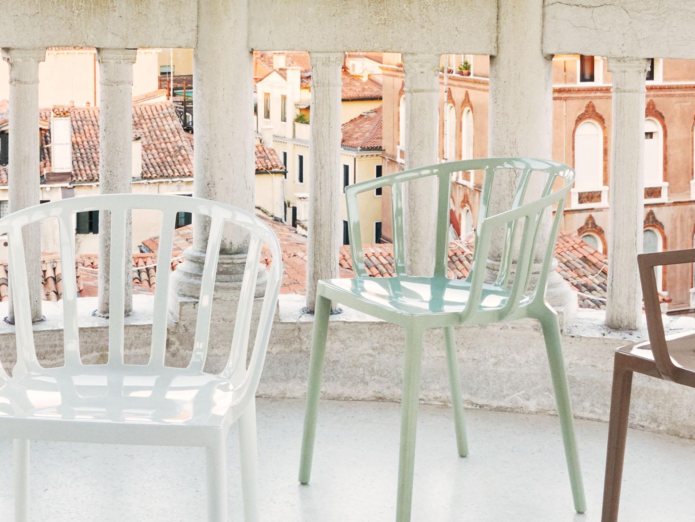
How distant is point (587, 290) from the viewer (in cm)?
865

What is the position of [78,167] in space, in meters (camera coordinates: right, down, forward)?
(-2.57, -0.89, 13.93)

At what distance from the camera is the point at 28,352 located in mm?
2996

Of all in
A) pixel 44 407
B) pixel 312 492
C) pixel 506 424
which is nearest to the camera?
pixel 44 407

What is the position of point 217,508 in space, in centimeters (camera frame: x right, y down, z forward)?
(-23, 42, 256)

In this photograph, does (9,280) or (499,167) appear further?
(499,167)

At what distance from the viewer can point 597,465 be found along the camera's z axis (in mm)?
4258

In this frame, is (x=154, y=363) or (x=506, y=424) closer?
(x=154, y=363)

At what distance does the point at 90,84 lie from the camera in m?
22.2

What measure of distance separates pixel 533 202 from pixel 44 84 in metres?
21.9

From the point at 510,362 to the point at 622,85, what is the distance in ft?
3.14

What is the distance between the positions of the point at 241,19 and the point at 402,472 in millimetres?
1899

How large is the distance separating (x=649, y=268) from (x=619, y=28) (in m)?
2.01

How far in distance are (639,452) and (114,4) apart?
7.00ft

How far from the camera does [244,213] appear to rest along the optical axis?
3.17m

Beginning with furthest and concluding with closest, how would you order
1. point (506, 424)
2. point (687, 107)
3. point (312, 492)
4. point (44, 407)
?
point (687, 107)
point (506, 424)
point (312, 492)
point (44, 407)

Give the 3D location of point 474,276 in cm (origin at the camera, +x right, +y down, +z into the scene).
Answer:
(31, 4, 367)

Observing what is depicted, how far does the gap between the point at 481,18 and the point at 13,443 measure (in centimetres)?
227

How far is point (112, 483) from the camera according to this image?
3942mm

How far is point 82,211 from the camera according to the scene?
10.9 feet

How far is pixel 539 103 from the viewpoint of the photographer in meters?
4.98

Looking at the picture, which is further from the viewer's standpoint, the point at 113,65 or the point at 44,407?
the point at 113,65

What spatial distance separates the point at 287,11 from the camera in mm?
4879
